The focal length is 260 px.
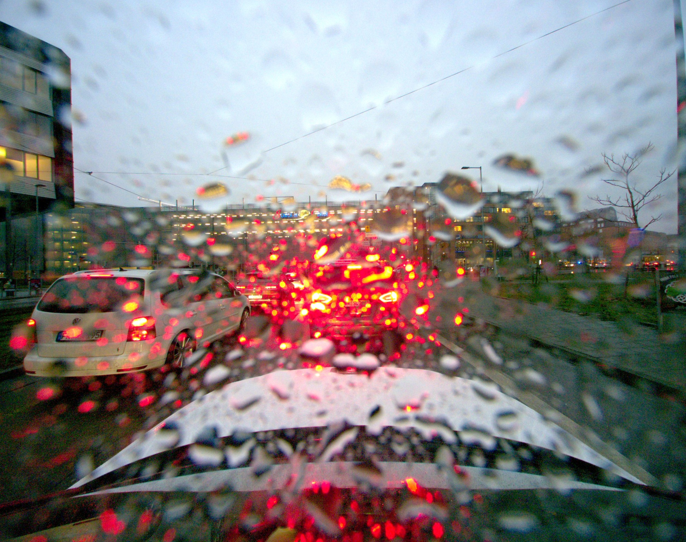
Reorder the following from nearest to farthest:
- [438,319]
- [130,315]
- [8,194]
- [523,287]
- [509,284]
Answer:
[130,315], [438,319], [523,287], [509,284], [8,194]

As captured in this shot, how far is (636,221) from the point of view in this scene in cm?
839

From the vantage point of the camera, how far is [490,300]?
10.3 m

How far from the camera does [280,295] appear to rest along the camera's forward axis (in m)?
10.2

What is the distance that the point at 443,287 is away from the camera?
16746 mm

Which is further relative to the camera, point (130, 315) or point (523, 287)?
point (523, 287)

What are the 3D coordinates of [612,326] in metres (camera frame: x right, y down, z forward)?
(5.85, 1.26, 5.67)

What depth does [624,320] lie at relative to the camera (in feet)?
20.0

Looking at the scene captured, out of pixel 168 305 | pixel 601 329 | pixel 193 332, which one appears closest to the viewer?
pixel 168 305

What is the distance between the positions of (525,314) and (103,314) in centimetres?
936

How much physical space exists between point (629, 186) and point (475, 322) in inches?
271

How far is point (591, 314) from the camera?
6.74 metres

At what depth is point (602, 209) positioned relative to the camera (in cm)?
870

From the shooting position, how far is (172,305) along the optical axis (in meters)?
3.83

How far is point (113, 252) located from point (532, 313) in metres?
9.66

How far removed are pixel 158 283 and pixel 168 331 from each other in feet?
2.29

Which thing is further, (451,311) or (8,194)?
(8,194)

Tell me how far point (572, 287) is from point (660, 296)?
10.2 meters

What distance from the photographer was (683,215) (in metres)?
4.97

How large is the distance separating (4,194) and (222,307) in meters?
31.1

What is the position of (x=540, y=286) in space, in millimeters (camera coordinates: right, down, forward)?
(10457, 927, 13901)

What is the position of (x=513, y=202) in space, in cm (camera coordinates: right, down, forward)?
(1000, -397, 1551)
